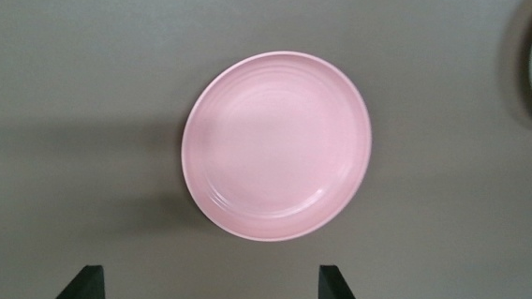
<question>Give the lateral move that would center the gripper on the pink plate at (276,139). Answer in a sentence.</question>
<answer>My estimate is 5.4 cm right.</answer>
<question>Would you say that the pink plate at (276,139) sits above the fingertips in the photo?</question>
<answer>Yes.</answer>
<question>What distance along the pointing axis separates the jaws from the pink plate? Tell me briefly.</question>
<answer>Around 22.3 cm forward.</answer>
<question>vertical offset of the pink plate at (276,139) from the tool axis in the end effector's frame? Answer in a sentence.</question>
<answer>It's 4.0 cm up.</answer>
